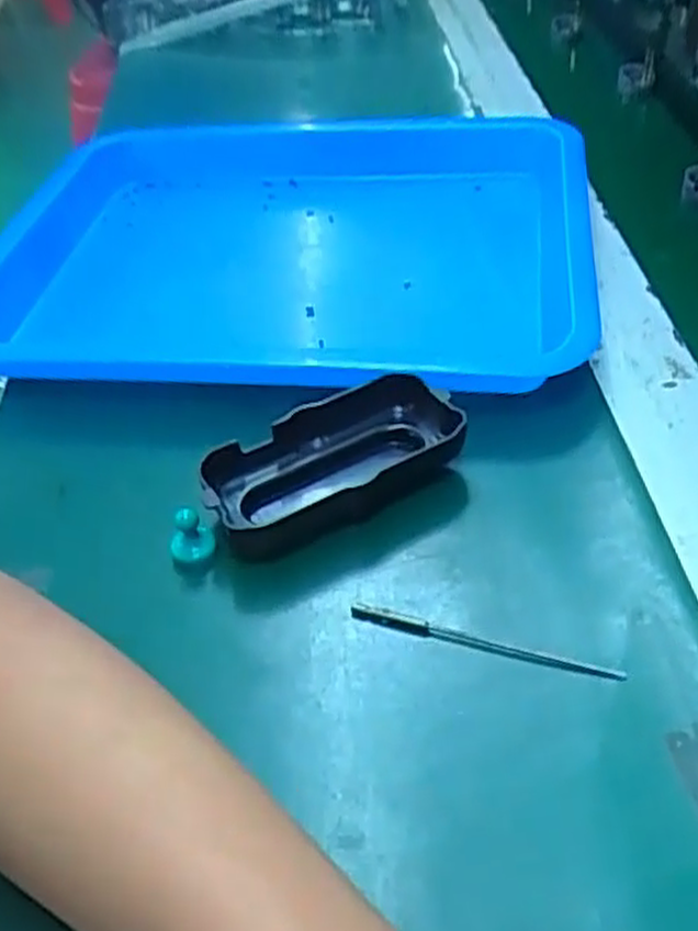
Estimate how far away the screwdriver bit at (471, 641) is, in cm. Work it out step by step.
Endpoints: (351, 608), (620, 680)
Physical span: about 10.1 cm
Apparent span = sqrt((620 - 351)^2 + (680 - 608)^2) = 278 px
Focal length: about 880 px
Distance from the camera = focal length * physical span / apparent span = 880 * 10.1 / 278 = 32.0 cm
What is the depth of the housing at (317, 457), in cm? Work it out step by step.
Endpoints: (219, 527), (457, 406)
Physical span: about 11.4 cm
Apparent span = sqrt((457 - 219)^2 + (527 - 406)^2) = 267 px
Distance from the camera = focal length * physical span / apparent span = 880 * 11.4 / 267 = 37.6 cm
